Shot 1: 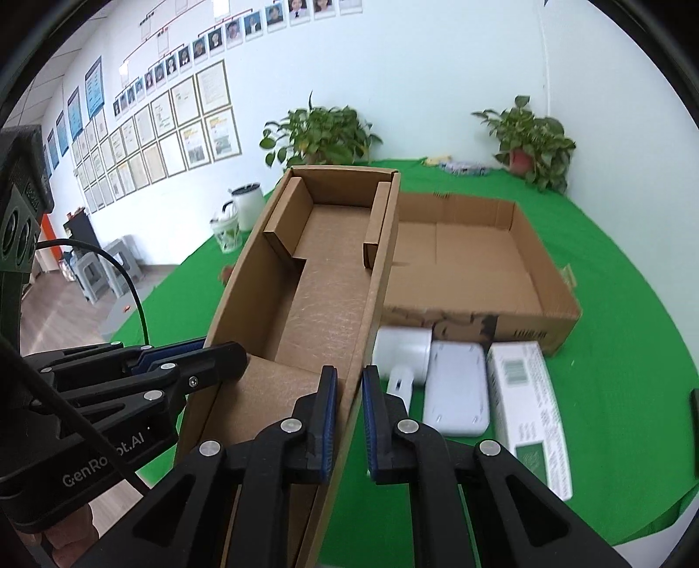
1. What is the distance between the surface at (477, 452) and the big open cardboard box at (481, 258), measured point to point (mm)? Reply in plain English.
The segment joining the surface at (477, 452) and the big open cardboard box at (481, 258) has a length of 518 mm.
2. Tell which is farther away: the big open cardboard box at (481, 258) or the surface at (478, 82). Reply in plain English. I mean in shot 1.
Of the big open cardboard box at (481, 258) and the surface at (478, 82), the camera is farther from the surface at (478, 82).
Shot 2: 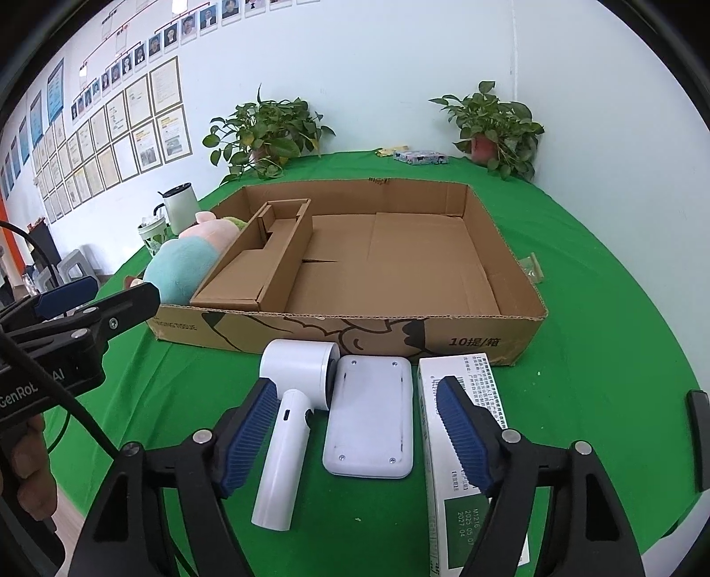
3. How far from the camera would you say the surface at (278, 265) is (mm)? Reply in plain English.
From the lens, the surface at (278, 265) is about 332 mm away.
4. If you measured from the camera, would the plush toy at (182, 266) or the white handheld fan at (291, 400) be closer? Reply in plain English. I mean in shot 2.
Between the plush toy at (182, 266) and the white handheld fan at (291, 400), the one more in the foreground is the white handheld fan.
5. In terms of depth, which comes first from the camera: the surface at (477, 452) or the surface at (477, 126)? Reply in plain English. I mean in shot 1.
Between the surface at (477, 126) and the surface at (477, 452), the nearer to the camera turns out to be the surface at (477, 452).
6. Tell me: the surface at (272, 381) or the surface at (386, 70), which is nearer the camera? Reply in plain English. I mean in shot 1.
Of the surface at (272, 381) and the surface at (386, 70), nearest the camera position is the surface at (272, 381).
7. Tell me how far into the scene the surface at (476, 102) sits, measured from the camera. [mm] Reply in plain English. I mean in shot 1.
The camera is separated from the surface at (476, 102) by 1045 mm.
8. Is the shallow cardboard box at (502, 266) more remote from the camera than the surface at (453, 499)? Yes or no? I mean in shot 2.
yes
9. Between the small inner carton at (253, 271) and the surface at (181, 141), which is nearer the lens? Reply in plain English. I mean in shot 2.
Of the surface at (181, 141) and the small inner carton at (253, 271), the camera is closer to the small inner carton at (253, 271).
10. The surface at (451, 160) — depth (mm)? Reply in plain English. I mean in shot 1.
The range from the camera to the surface at (451, 160) is 1232 mm.
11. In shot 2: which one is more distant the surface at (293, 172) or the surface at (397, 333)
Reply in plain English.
Of the two, the surface at (293, 172) and the surface at (397, 333), the farther is the surface at (293, 172).
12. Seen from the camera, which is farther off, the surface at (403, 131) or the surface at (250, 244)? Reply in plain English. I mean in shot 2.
Between the surface at (403, 131) and the surface at (250, 244), the one lying at greater depth is the surface at (403, 131).
